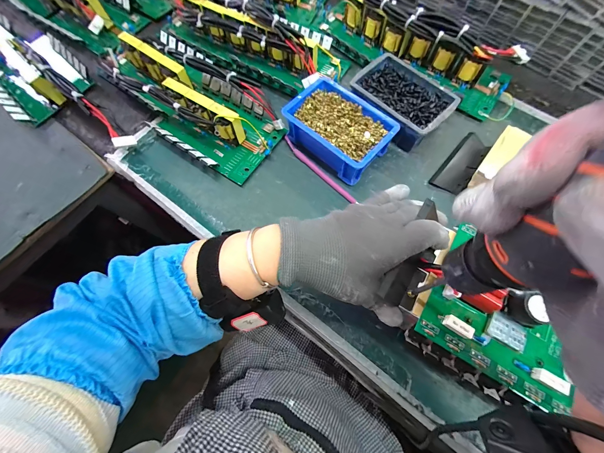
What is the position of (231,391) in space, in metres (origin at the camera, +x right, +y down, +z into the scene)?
(-0.104, 0.244, 0.385)

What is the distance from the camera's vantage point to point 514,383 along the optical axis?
0.217 metres

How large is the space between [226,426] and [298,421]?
0.505 ft

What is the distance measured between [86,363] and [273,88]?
45.6cm

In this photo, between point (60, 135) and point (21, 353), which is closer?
point (21, 353)

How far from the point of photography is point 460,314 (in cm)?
23.6

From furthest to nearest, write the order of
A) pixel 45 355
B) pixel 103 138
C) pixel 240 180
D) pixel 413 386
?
pixel 103 138, pixel 240 180, pixel 413 386, pixel 45 355

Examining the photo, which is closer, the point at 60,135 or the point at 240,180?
the point at 240,180

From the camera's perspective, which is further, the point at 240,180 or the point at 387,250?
the point at 240,180

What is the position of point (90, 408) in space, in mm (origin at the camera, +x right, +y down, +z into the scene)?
(-146, 126, 180)

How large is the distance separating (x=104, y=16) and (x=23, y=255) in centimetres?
45.8

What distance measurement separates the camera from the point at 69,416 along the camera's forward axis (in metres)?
0.168

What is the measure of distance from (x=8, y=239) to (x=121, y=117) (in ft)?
0.790

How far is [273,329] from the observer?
486 mm

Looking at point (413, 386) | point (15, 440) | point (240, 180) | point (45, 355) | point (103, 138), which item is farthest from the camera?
point (103, 138)

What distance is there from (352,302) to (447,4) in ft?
1.942

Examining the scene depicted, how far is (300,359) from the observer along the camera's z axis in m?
0.449

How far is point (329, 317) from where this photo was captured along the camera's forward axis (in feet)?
1.057

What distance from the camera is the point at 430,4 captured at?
0.508m

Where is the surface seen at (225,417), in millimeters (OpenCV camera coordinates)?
(-67, 168, 229)

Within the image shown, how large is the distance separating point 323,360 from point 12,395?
0.398 metres

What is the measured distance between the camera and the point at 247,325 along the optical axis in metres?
0.283

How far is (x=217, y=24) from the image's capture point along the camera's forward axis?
1.561ft
